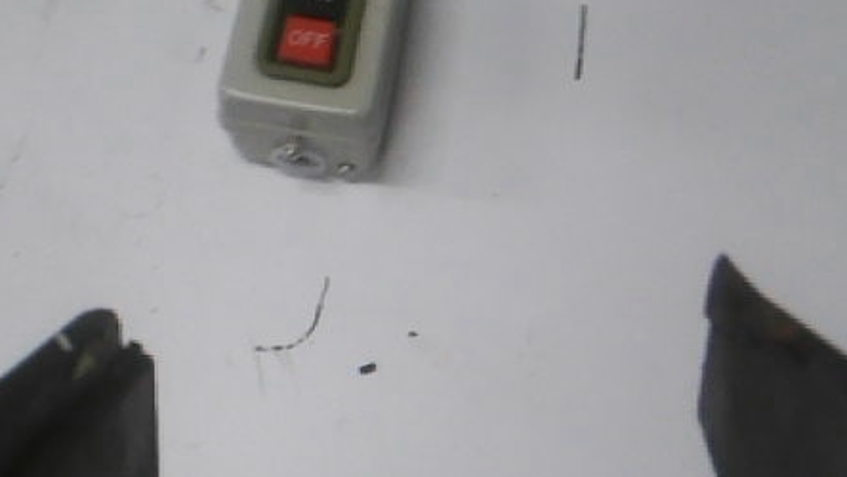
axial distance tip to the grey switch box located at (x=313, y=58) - 21 cm
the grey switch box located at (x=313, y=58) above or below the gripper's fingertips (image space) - above
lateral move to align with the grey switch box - 4 cm left
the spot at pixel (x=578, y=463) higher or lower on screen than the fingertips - lower
